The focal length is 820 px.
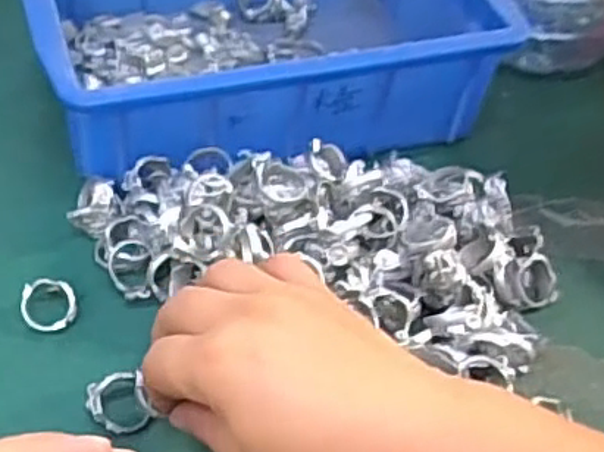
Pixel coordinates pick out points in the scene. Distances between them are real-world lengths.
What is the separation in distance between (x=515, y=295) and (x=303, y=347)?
0.542ft

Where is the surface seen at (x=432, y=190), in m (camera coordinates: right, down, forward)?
(0.065, -0.017, 0.439)

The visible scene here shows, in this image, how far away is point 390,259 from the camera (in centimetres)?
39.1

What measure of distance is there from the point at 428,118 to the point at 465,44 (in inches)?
2.00

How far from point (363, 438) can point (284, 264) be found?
92 millimetres

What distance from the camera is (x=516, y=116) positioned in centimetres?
51.4

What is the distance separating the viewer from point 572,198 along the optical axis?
47.3 cm

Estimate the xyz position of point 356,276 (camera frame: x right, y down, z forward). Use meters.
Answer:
(0.024, 0.023, 0.377)

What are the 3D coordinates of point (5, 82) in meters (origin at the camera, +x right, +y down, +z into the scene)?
(-0.176, -0.085, 0.484)

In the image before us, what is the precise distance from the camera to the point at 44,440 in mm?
208

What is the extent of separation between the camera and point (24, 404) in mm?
343

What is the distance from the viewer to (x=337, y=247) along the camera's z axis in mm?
379

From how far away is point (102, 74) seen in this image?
1.614 feet

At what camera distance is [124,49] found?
0.510 meters

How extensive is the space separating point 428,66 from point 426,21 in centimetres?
9.6

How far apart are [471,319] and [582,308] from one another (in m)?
0.079

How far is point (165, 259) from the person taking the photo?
1.236ft
